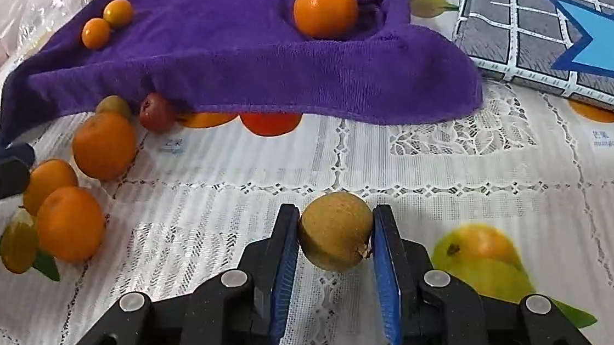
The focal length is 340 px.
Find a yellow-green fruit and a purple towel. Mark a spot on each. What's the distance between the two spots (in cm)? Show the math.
Yellow-green fruit: pixel (336, 224), depth ≈ 10.3 cm
Purple towel: pixel (211, 38), depth ≈ 25.2 cm
Offset across the image ≈ 14.3 cm
Depth offset = 25.2 − 10.3 = 14.9 cm
Distance = √(offset across the image² + depth offset²) = √(14.3² + 14.9²) = 20.7 cm
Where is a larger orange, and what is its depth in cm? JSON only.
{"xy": [324, 11], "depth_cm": 20.6}
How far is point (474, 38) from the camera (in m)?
0.185
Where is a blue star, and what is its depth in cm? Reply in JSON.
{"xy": [607, 43], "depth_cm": 17.7}
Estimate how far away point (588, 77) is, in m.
0.155
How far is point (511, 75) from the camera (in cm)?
17.7
